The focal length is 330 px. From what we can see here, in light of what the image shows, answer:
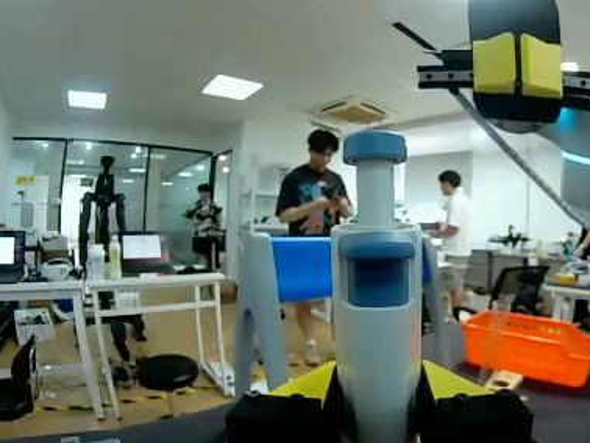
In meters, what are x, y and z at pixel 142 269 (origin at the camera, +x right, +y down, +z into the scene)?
(-0.918, 0.260, 1.812)

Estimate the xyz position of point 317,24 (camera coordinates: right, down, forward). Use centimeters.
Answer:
(9.3, -161.9, 238.4)

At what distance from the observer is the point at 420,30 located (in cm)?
224.2

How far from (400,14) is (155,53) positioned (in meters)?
2.358

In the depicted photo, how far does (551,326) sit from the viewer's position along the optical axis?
0.530 meters

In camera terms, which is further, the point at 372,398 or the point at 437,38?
the point at 437,38

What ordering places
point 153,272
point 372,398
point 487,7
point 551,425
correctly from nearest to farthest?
point 372,398 → point 487,7 → point 551,425 → point 153,272

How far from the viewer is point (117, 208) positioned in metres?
2.767

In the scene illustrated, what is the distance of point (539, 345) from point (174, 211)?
5.930 meters

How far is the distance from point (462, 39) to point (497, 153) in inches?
131.21

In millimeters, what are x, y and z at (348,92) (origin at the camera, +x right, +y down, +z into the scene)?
(589, -1565, 3774)

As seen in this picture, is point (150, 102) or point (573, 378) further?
point (150, 102)

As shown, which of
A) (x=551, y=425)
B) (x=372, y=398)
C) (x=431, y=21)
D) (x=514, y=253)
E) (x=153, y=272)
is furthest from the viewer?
(x=514, y=253)

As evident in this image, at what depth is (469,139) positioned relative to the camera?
4629 mm

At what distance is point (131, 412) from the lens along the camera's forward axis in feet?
4.906

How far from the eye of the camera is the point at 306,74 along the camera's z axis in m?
3.365

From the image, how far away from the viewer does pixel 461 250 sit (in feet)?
9.603

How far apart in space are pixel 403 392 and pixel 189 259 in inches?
242.94

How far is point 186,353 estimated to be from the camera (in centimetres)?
247.2

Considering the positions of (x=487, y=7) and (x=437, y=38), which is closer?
(x=487, y=7)

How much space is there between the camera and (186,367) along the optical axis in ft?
4.643

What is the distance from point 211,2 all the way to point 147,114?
3055mm

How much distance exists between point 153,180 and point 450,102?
4.863 metres
